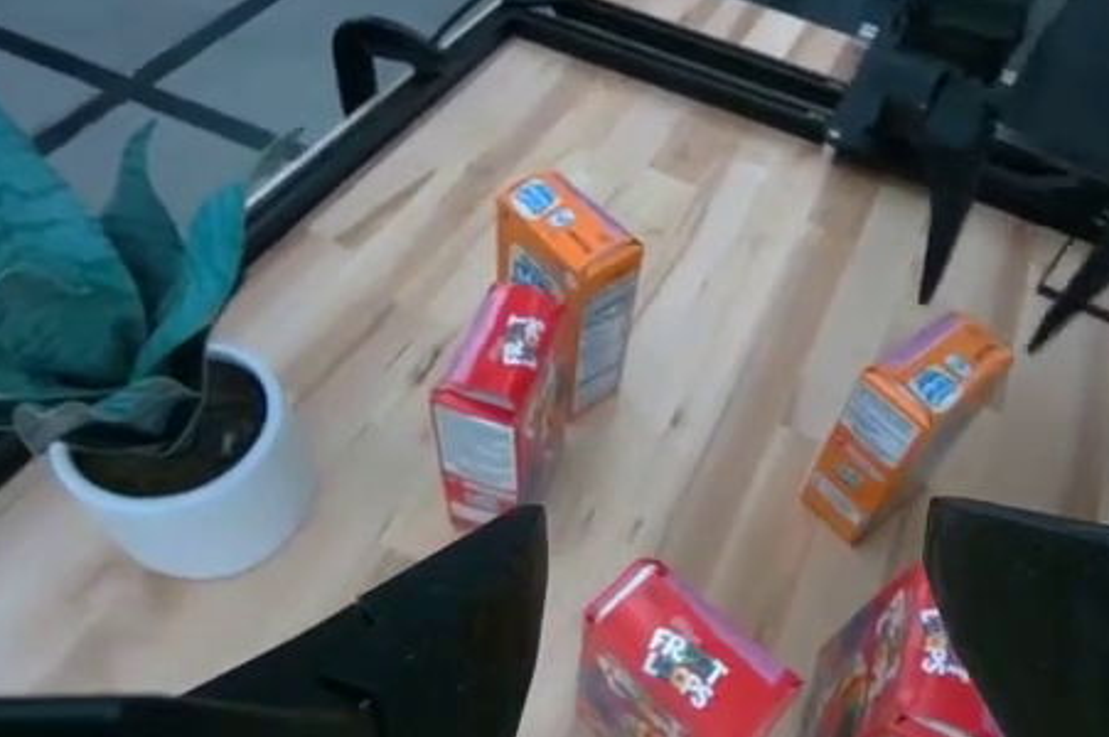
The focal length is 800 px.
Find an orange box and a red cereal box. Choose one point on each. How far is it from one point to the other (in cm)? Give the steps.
Orange box: pixel (918, 394), depth ≈ 37.1 cm
Red cereal box: pixel (684, 689), depth ≈ 27.9 cm
Gap across the image ≈ 15.3 cm
Depth gap = 37.1 - 27.9 = 9.2 cm
Straight-line distance = sqrt(gap across the image^2 + depth gap^2) = sqrt(15.3^2 + 9.2^2) = 17.9 cm
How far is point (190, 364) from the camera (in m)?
0.327
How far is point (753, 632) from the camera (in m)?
0.424
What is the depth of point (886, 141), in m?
0.652
